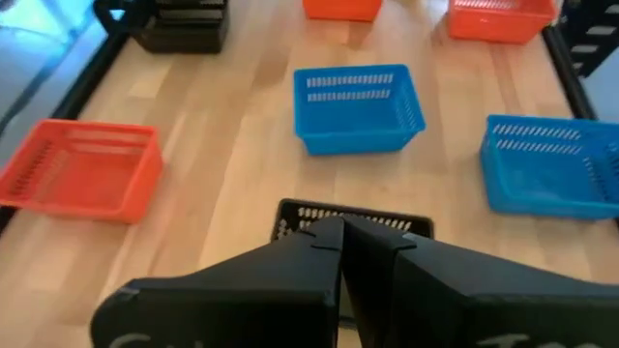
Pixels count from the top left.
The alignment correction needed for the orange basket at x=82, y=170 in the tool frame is 0.30m to the left and 0.07m down.
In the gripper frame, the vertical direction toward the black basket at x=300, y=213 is down.
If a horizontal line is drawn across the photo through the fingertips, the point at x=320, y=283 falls below it.
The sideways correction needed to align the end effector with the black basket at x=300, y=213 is 0.02m to the left.
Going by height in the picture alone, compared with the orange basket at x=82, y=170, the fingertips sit lower.
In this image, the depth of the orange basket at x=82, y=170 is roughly 0.39m.
